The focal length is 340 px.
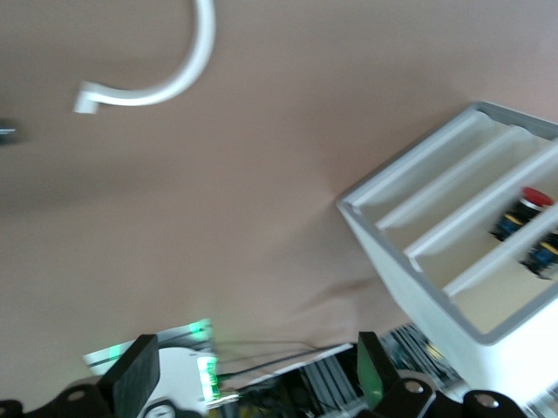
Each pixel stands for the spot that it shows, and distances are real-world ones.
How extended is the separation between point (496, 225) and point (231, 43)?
0.419 m

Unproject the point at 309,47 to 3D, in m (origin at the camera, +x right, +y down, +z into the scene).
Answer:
(0.033, -0.193, 0.391)

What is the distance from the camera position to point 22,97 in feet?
1.034

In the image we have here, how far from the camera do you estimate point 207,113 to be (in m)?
0.390

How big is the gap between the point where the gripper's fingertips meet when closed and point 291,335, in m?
0.588

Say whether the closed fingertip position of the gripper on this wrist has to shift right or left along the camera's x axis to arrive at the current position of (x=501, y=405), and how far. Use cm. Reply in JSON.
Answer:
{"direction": "right", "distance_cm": 7.1}

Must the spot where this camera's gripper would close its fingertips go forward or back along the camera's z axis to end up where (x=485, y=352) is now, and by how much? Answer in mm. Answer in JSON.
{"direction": "forward", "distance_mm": 175}

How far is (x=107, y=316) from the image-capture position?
500 millimetres

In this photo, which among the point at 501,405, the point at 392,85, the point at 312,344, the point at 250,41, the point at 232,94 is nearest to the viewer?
the point at 501,405

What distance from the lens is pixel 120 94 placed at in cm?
33.8

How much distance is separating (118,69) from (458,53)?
1.457 ft

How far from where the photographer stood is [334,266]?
2.095 ft

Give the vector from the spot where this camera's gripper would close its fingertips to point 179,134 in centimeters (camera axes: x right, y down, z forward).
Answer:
(-10.9, -15.3, 22.6)

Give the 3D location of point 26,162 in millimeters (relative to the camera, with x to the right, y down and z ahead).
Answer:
(-264, -52, 346)

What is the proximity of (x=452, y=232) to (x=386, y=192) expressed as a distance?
0.392 feet

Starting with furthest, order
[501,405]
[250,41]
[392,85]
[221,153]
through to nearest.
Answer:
[392,85], [221,153], [250,41], [501,405]

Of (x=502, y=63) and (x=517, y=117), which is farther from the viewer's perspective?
(x=502, y=63)

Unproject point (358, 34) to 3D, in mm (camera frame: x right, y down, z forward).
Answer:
(93, -215, 405)

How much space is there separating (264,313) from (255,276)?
0.107 meters

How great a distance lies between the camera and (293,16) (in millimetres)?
366

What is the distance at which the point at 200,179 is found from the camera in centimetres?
43.3

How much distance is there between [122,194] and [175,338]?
0.298 metres

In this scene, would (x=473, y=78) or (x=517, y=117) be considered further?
(x=473, y=78)

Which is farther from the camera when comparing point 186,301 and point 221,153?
point 186,301

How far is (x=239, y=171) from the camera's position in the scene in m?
0.448

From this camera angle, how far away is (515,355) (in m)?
0.371

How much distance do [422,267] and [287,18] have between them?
33.2cm
